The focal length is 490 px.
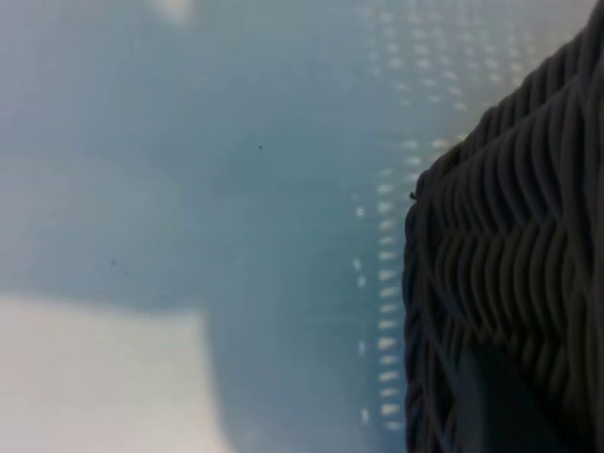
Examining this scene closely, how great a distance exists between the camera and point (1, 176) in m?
0.146
